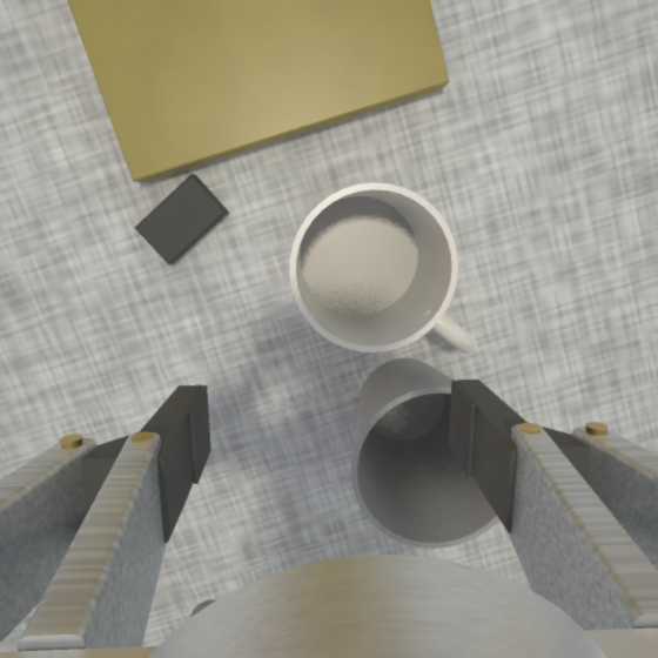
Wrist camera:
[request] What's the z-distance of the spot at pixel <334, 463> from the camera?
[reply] 0.378m.
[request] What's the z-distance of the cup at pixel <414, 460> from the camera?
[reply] 0.349m.
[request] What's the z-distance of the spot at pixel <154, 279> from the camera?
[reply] 0.350m.
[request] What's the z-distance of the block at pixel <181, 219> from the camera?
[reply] 0.328m.
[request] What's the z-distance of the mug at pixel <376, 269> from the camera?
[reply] 0.349m.
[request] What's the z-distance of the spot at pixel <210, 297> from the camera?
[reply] 0.353m.
